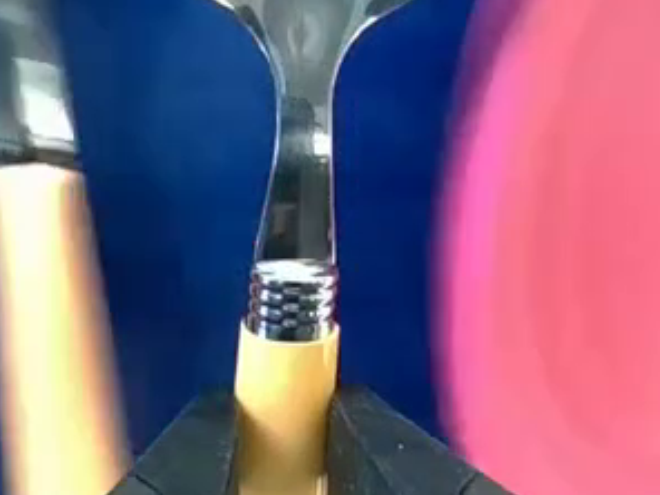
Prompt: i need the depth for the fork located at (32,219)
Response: ~0.105 m

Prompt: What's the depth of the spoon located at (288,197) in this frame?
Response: ~0.090 m

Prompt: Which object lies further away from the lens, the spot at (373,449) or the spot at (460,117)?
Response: the spot at (460,117)

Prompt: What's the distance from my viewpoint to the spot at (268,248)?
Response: ~0.091 m

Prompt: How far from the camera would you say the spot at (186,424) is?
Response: ~0.086 m

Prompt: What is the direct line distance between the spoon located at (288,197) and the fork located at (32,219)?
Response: ~0.043 m

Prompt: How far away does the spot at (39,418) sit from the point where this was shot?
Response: ~0.111 m

